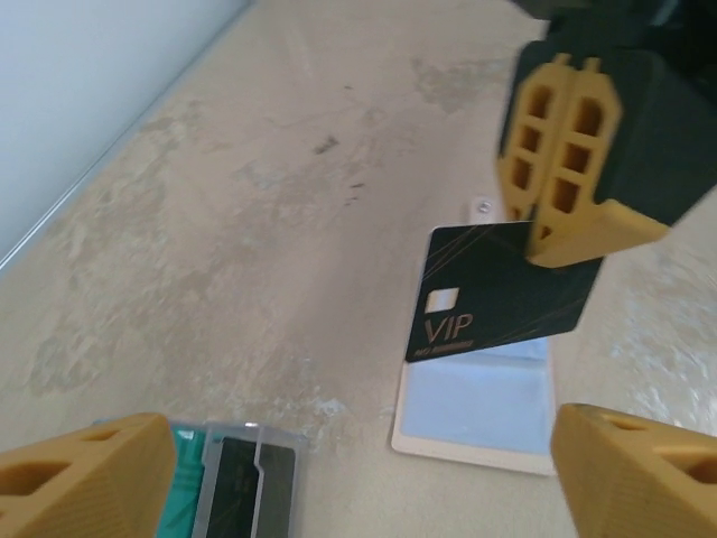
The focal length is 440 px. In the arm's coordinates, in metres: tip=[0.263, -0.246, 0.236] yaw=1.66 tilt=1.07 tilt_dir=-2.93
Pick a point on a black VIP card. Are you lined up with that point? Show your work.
Black VIP card: at (493, 297)
Spot straight below the gripper: (428, 516)
Gap right in the image ≈ 0.040 m
Gap up in the image ≈ 0.055 m
Image right, in the arm's axes = (cos(yaw), sin(yaw)) = (cos(1.66), sin(1.66)) = (-0.089, 0.996)
Image up, in the arm's axes = (-sin(yaw), cos(yaw)) = (-0.996, -0.089)
Move = gap right × image right + gap up × image up = 0.040 × (-0.089, 0.996) + 0.055 × (-0.996, -0.089) = (-0.058, 0.035) m
Target = tip + move = (0.263, -0.246) + (-0.058, 0.035) = (0.205, -0.211) m
Distance to move = √((-0.058)² + 0.035²) = 0.068 m
Lined up (within 0.02 m)? 0.068 ≥ 0.02, so no
